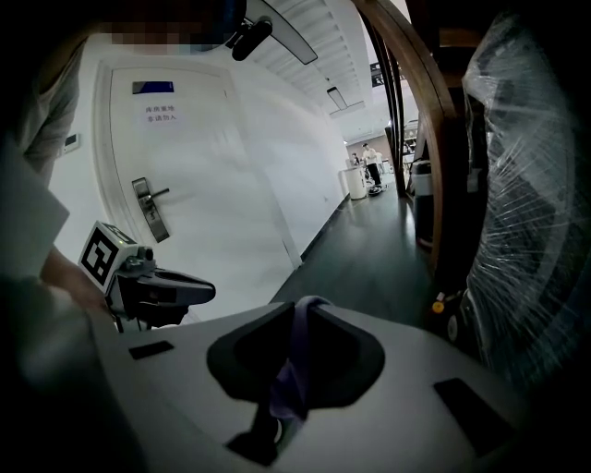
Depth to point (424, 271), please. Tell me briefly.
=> 0.79m, roughly.
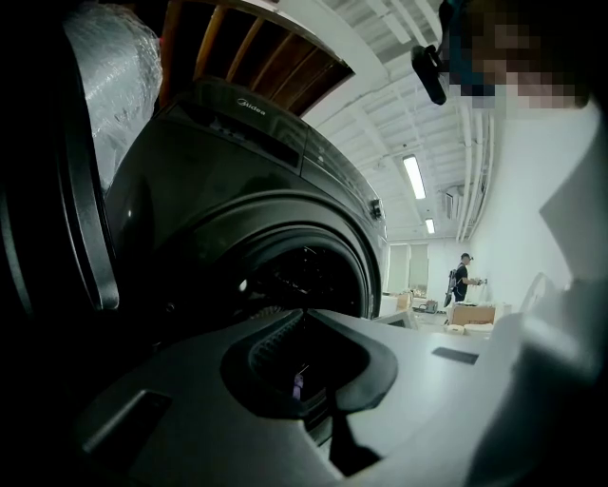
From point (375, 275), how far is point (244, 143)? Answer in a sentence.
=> I'd say 0.38m.
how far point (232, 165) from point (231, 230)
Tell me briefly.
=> About 0.07m apart.
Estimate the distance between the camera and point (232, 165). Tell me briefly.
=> Roughly 0.14m.
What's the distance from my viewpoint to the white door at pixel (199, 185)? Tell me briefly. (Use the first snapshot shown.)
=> Close to 0.69m.
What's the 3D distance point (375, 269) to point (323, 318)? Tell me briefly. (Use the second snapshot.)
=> Roughly 0.30m.
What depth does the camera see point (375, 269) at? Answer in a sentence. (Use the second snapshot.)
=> Its depth is about 0.33m.
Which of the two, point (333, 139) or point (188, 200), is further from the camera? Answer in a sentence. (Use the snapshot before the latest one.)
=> That would be point (333, 139).
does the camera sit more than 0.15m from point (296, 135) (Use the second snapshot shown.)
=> yep
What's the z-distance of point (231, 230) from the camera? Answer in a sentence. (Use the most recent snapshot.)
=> I'd say 0.14m.
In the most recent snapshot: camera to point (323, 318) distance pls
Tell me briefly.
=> Estimated at 0.09m.
